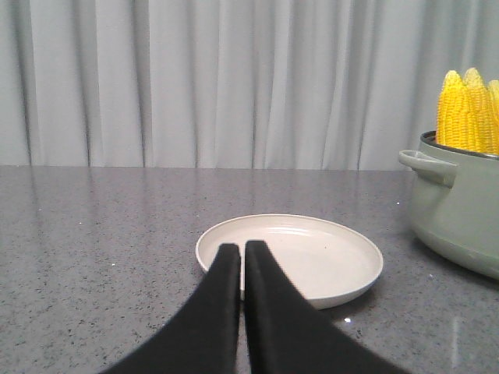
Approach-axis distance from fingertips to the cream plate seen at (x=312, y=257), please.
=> 26.5 cm
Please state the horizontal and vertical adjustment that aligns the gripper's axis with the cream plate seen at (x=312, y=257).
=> right: 8.3 cm; down: 18.0 cm
